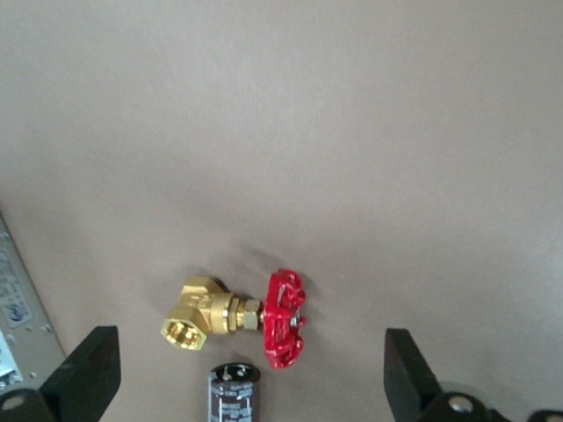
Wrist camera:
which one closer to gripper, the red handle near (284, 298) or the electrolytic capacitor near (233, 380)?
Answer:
the red handle
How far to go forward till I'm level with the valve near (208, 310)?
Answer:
8 centimetres
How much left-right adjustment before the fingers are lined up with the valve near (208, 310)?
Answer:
left by 3 centimetres
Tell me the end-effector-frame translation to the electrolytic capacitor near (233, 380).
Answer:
left by 2 centimetres / down by 6 centimetres / forward by 8 centimetres
